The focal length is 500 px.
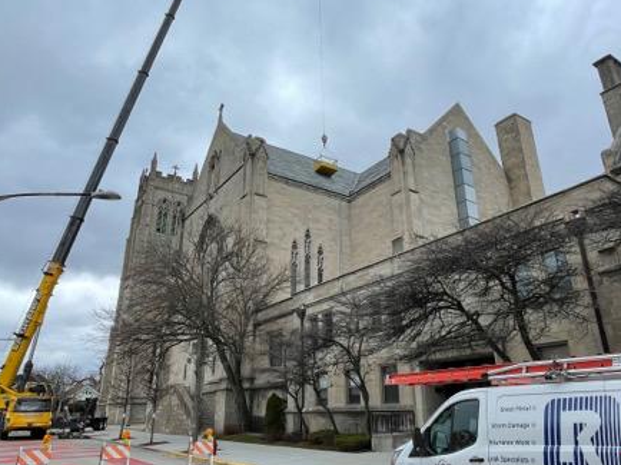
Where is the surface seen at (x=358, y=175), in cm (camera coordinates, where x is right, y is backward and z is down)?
(498, -5017, -582)

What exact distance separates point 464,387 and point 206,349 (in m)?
19.8

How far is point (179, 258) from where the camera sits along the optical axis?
3208 cm

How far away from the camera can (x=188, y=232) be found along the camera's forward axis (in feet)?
174

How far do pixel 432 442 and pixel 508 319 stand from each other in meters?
11.7

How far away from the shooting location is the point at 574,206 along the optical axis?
16.4 meters

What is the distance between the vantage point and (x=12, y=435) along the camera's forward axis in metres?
34.4

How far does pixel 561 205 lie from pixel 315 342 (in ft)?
39.1

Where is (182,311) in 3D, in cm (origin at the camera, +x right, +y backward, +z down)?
(-723, -2880, 448)

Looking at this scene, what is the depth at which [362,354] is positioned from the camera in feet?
69.9

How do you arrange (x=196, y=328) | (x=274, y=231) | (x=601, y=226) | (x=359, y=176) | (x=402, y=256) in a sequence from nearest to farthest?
(x=601, y=226) → (x=402, y=256) → (x=196, y=328) → (x=274, y=231) → (x=359, y=176)

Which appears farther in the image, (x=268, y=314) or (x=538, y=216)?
(x=268, y=314)

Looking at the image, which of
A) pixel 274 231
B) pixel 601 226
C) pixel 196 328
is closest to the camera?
pixel 601 226

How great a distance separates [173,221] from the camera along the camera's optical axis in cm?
7779

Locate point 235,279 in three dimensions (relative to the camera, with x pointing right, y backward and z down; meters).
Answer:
(-4.91, -33.35, 3.13)

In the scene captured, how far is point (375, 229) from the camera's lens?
3800 cm

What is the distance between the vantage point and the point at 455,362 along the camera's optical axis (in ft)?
68.6

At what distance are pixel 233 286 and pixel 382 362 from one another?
13327 millimetres

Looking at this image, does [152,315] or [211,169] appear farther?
[211,169]

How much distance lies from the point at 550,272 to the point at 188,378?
35.0 metres

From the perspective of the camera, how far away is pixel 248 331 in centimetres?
3333

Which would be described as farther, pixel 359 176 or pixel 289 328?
pixel 359 176

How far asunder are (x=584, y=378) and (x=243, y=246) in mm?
29470
